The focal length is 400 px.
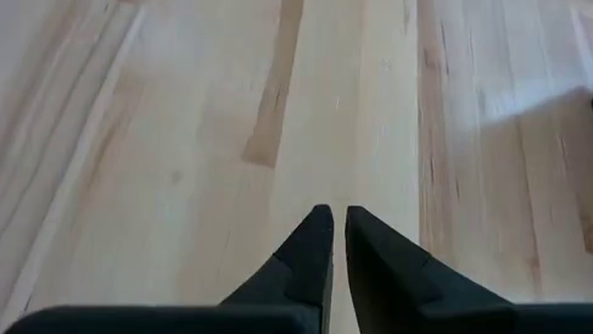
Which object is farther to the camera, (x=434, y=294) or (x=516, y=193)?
(x=516, y=193)

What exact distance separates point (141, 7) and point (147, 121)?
0.244ft

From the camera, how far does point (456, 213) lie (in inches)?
9.81

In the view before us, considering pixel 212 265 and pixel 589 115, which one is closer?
pixel 212 265

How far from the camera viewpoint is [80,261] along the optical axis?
0.175 metres

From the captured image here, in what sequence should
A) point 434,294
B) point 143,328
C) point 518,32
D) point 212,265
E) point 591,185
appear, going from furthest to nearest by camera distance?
point 518,32 → point 591,185 → point 212,265 → point 434,294 → point 143,328

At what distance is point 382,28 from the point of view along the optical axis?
0.291 m

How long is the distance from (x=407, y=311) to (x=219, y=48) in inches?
8.31

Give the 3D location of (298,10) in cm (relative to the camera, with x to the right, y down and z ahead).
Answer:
(0.2, -10.7, 27.0)

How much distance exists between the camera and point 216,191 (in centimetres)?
20.5

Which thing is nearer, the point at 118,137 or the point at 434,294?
the point at 434,294

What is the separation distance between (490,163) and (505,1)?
183 mm

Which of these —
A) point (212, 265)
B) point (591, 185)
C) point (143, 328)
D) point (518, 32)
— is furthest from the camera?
point (518, 32)

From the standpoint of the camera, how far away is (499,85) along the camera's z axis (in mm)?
310

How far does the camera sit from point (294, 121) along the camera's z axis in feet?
0.774

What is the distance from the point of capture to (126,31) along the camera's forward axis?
223 mm

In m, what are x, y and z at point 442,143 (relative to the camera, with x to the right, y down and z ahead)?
(0.100, -0.016, 0.268)

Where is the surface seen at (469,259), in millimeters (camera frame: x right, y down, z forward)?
(106, 56, 239)

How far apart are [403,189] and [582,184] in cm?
16.7

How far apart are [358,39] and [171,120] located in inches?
5.69

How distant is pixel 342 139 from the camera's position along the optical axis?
24.2 cm

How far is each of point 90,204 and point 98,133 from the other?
3.6cm

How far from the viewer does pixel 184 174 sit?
0.203 metres
